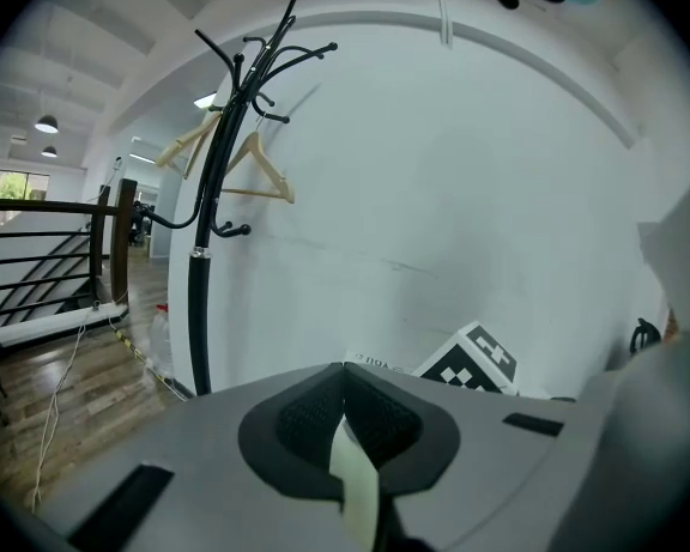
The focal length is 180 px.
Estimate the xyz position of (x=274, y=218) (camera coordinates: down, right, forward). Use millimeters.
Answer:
(-185, -226, 544)

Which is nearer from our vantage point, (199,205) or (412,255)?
(199,205)

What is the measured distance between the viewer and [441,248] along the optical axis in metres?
0.467

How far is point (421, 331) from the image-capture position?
1.623 ft

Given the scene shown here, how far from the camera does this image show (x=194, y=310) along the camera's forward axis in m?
0.365

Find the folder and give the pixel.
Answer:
[352, 479]

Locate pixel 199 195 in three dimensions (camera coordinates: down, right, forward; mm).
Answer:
(-176, -320, 313)

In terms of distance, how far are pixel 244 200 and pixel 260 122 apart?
12.78 inches

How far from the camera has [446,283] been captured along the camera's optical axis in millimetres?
472

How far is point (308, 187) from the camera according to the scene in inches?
20.36

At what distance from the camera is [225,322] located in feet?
2.026

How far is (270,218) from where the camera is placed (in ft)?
1.796

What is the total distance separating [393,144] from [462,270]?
0.421m

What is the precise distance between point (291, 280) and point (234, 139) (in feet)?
1.369

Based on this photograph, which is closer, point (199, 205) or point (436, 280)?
point (199, 205)

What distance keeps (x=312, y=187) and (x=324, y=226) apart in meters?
0.133

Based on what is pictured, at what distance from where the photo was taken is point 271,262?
559 millimetres

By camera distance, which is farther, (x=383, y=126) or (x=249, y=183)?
(x=249, y=183)
